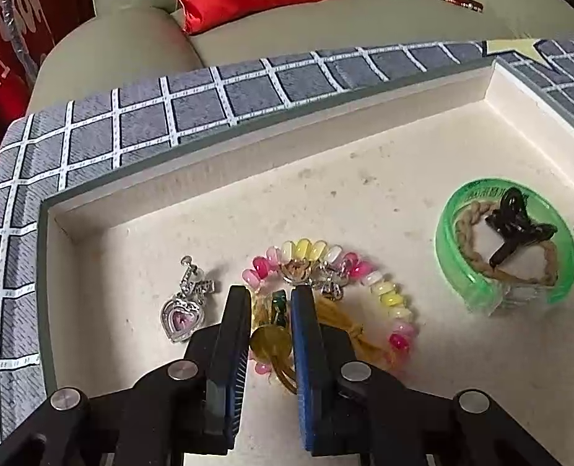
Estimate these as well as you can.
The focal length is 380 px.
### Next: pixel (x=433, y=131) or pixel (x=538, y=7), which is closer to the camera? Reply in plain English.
Pretty sure it's pixel (x=433, y=131).

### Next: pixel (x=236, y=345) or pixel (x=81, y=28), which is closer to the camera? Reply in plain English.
Pretty sure it's pixel (x=236, y=345).

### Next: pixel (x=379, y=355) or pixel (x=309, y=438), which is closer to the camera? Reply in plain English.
Pretty sure it's pixel (x=309, y=438).

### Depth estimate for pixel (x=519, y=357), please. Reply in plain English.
Somewhere near 5.4 inches.

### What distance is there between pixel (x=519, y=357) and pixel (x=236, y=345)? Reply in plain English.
4.9 inches or so.

